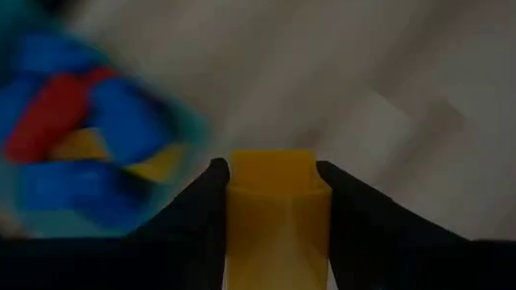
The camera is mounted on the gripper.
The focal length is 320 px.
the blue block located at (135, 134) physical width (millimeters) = 36
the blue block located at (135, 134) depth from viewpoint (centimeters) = 20
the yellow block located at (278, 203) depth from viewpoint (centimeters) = 8
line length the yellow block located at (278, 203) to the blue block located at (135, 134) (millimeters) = 145
